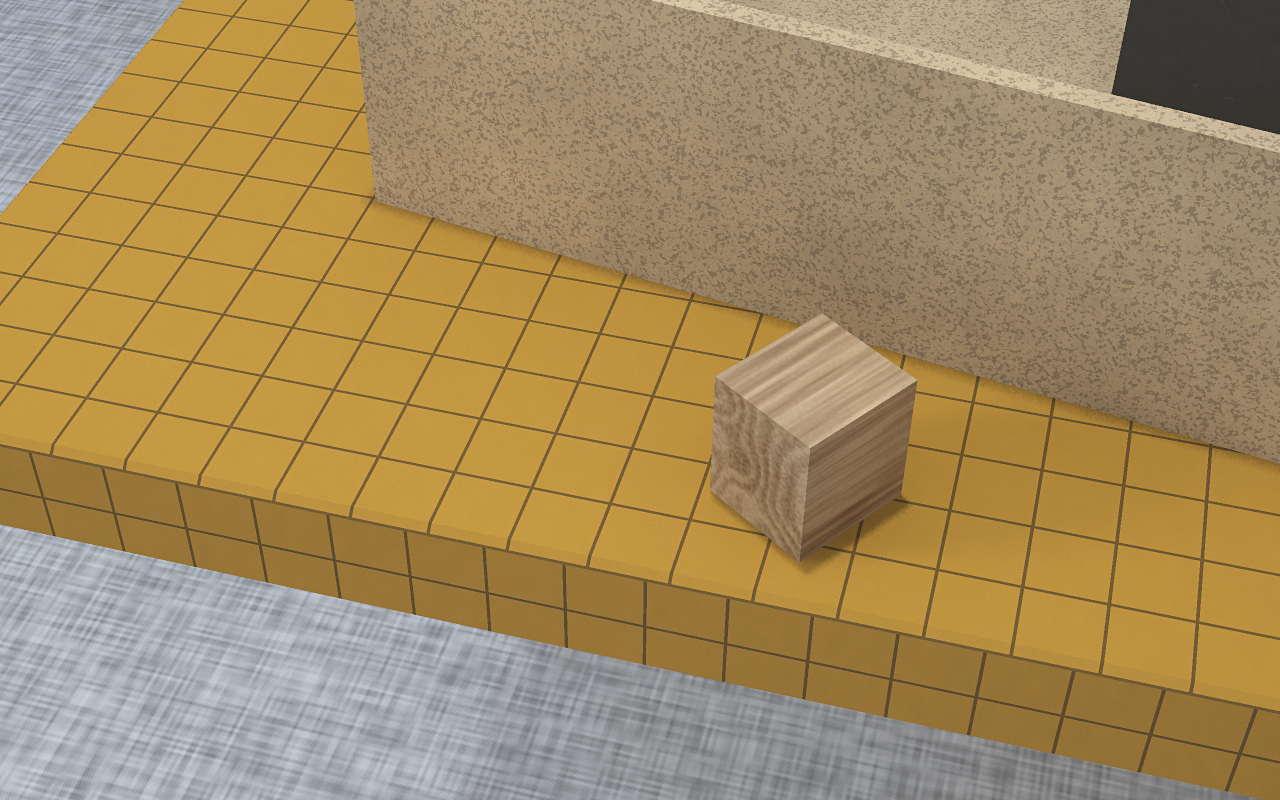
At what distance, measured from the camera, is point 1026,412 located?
1.361ft

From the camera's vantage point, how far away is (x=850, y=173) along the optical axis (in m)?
0.403

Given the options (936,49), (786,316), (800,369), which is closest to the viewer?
(800,369)

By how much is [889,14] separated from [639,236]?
132 millimetres

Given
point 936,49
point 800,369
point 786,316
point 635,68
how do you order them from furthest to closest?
point 936,49, point 786,316, point 635,68, point 800,369

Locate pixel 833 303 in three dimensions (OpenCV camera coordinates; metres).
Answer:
(0.043, -0.022, 0.428)

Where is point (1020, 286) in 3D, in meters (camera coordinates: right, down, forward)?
(0.080, -0.024, 0.403)

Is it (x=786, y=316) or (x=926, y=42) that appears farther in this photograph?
(x=926, y=42)

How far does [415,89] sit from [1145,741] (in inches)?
8.49

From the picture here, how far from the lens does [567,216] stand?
0.445m

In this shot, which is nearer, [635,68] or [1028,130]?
[1028,130]

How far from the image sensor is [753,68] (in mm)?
396

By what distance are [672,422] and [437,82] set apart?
0.097 meters

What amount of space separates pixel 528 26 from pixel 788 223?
0.071 meters

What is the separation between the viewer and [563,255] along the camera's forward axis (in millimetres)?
454

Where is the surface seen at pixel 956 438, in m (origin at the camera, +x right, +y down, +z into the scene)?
(0.068, 0.008, 0.409)

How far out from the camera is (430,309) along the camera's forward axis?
43.9 centimetres

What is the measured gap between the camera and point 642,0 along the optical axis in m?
0.397

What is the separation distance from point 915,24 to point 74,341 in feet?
0.794

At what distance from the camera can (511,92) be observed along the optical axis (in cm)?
42.8

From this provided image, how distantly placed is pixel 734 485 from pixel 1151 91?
6.67 inches

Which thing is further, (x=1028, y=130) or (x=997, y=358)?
(x=997, y=358)

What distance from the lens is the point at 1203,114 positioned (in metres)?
0.476
